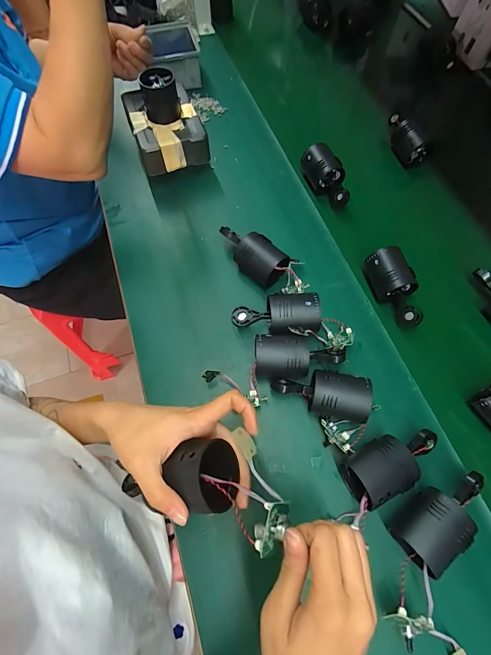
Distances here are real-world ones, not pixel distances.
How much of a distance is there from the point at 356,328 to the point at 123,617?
1.303ft

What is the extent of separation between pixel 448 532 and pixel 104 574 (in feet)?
1.035

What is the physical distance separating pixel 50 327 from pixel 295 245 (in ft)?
2.369

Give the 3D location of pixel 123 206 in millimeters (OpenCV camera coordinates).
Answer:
(-213, -212, 544)

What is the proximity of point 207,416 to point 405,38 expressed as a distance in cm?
158.5

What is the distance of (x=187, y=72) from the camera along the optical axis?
0.649 m

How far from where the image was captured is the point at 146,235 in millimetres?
530

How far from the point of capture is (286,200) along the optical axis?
1.796 feet

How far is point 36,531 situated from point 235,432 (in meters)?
0.152

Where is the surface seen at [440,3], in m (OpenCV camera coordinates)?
(0.558, -0.930, 0.890)

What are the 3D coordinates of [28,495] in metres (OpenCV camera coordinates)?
(-0.155, 0.120, 0.222)

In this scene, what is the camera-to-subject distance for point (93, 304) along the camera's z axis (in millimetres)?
698

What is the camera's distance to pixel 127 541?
11.06 inches

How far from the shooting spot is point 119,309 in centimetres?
72.0

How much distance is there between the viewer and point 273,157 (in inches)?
22.86

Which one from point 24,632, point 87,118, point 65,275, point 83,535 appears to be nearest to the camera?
point 24,632

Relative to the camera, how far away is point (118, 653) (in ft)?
0.676

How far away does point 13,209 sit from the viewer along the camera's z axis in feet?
1.787

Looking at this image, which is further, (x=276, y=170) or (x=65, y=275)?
(x=65, y=275)

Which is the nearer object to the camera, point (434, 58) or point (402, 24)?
point (434, 58)

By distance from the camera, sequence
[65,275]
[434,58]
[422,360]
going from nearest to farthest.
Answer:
[422,360], [65,275], [434,58]

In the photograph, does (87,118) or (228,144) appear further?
(228,144)

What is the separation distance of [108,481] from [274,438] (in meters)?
0.193
